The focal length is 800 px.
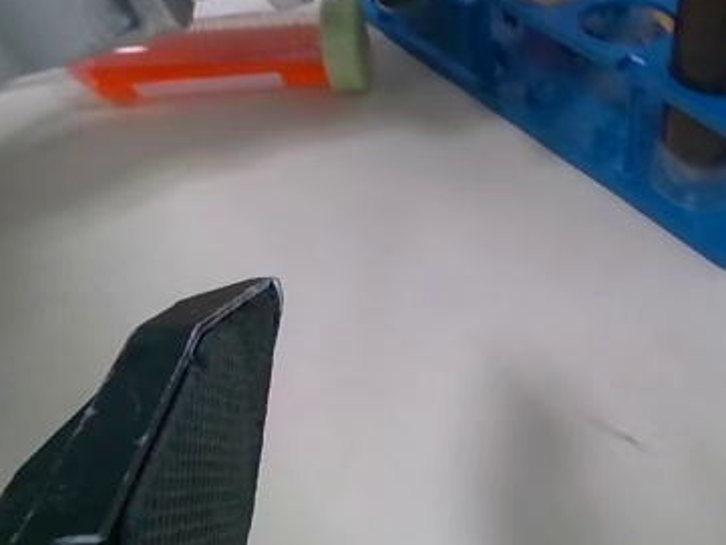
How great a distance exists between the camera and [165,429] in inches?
2.66

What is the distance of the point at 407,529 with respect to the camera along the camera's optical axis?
15.9 cm

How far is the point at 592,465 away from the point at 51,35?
0.173m

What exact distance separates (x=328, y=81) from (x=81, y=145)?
9.0cm

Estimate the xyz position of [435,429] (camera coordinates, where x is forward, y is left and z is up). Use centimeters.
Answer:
(17.6, -1.6, -3.5)

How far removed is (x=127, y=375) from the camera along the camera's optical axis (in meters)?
0.074

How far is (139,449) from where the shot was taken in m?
0.065

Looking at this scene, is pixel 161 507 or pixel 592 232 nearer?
pixel 161 507

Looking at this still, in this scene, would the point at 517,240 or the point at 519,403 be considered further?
the point at 517,240

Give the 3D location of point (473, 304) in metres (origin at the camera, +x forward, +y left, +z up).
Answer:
(0.203, -0.029, -0.008)

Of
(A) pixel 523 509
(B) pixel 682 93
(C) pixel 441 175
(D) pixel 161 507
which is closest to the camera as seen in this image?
(D) pixel 161 507

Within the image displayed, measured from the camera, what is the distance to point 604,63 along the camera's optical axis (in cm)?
21.9

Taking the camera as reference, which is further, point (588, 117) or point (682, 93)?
point (588, 117)

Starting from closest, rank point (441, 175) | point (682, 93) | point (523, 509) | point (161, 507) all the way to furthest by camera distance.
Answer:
point (161, 507), point (523, 509), point (682, 93), point (441, 175)

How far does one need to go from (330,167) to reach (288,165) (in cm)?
1.4

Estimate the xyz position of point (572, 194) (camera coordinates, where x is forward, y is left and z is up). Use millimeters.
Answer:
(233, -63, 23)

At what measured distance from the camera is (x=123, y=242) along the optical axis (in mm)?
243

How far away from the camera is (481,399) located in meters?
0.180

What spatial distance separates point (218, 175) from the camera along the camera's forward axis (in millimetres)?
263

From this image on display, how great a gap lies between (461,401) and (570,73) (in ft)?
0.429

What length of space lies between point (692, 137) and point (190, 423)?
0.597 feet

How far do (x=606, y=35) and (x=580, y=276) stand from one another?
8.3cm

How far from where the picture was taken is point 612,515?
0.153 meters
